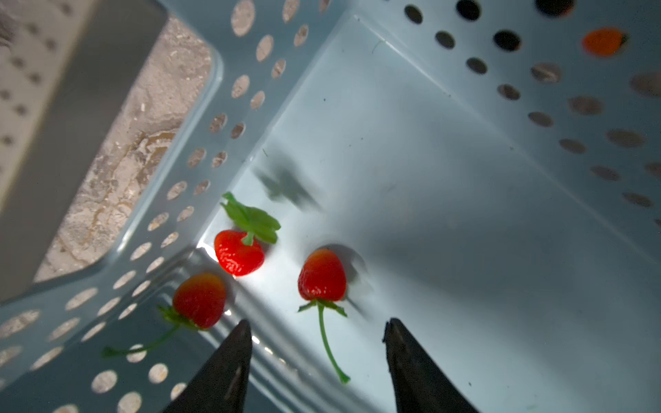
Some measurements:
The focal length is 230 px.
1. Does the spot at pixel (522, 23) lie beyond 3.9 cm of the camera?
yes
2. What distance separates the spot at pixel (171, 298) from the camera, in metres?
I'd say 0.135 m.
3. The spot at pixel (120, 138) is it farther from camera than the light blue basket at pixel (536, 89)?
yes
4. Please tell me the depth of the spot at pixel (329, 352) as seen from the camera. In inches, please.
Approximately 5.1 in.
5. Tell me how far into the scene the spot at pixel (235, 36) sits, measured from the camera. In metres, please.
Maybe 0.068 m.
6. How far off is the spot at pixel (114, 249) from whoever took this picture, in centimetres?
8.5 cm.
